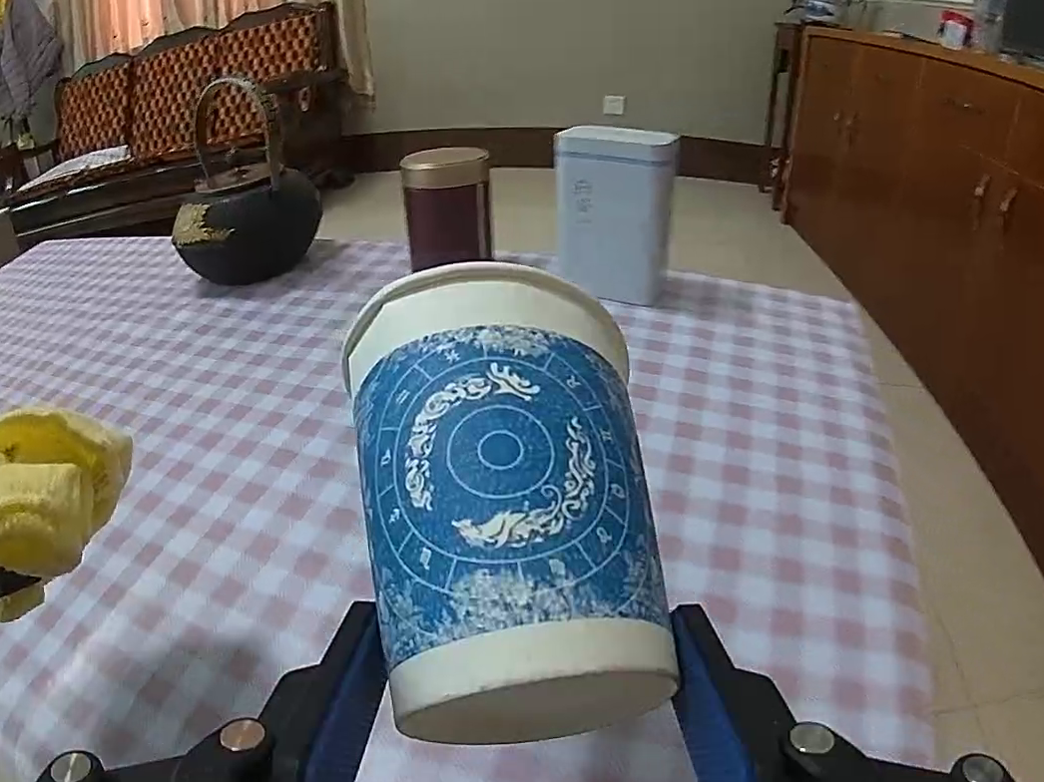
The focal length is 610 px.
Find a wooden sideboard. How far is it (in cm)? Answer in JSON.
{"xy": [1013, 222], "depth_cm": 78.9}
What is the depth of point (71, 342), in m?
0.444
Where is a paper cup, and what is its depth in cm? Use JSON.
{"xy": [519, 587], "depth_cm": 9.1}
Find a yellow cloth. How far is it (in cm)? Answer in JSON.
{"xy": [20, 488], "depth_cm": 10.3}
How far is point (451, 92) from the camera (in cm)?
221.2
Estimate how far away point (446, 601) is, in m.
0.092
